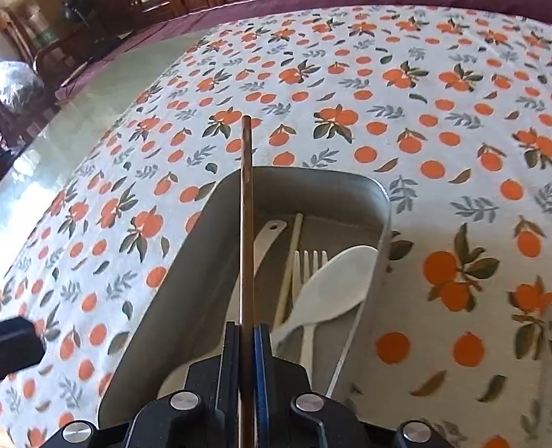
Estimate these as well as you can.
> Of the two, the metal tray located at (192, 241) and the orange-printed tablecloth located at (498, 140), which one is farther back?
The farther one is the orange-printed tablecloth.
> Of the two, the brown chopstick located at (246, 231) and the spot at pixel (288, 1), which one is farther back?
The farther one is the spot at pixel (288, 1).
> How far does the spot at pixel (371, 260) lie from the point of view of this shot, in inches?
It's roughly 7.8 in from the lens.
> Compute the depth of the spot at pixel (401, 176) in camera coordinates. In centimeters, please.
26.9 cm, roughly.
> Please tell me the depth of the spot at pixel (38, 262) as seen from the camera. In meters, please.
The depth is 0.357 m.
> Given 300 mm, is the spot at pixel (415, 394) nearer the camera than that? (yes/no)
yes
